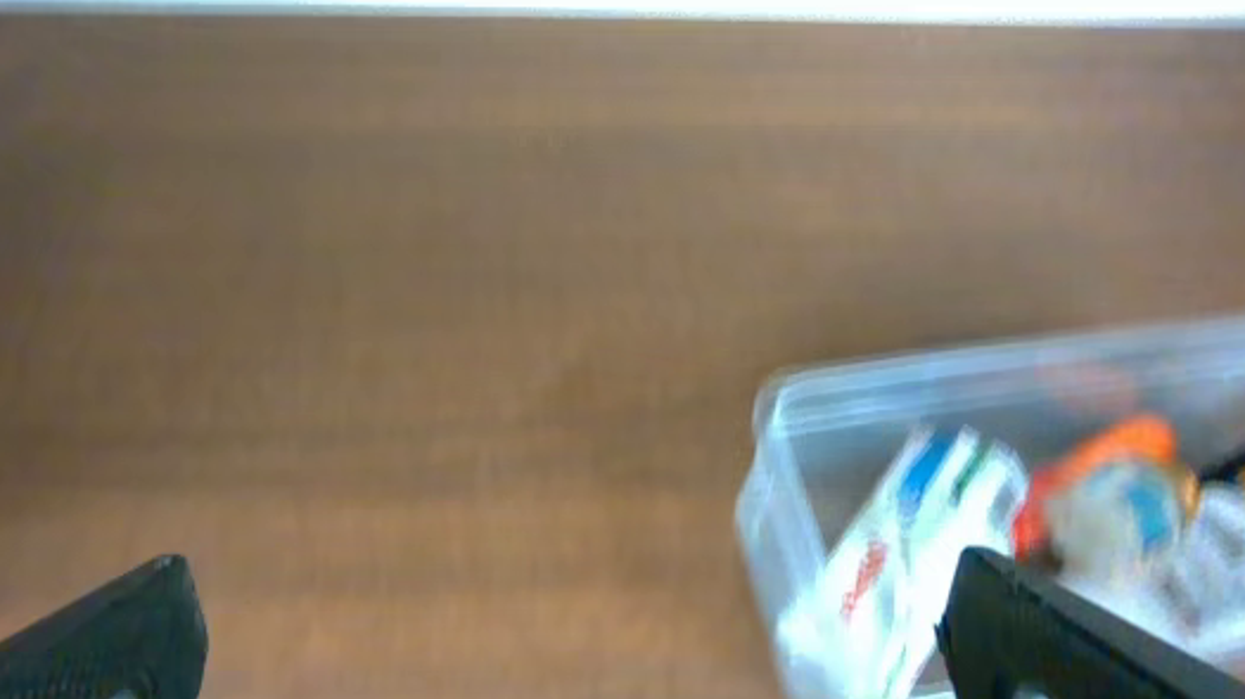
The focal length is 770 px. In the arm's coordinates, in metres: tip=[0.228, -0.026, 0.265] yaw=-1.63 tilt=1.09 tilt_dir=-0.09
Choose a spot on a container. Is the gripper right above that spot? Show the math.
Container: pixel (1234, 375)
Spot straight below the gripper: below the picture
Error right in the picture ≈ 0.338 m
Error up in the picture ≈ 0.175 m
Picture right, in the arm's axes = (cos(yaw), sin(yaw)) = (cos(-1.63), sin(-1.63)) = (-0.059, -0.998)
Picture up, in the arm's axes = (-sin(yaw), cos(yaw)) = (0.998, -0.059)
Move = error right * picture right + error up * picture up = 0.338 * (-0.059, -0.998) + 0.175 * (0.998, -0.059) = (0.155, -0.348) m
New position = tip + move = (0.228, -0.026) + (0.155, -0.348) = (0.383, -0.374) m
Length of the move = sqrt(0.155^2 + (-0.348)^2) = 0.381 m
Lined up (within 0.02 m)? 0.381 >= 0.02, so no
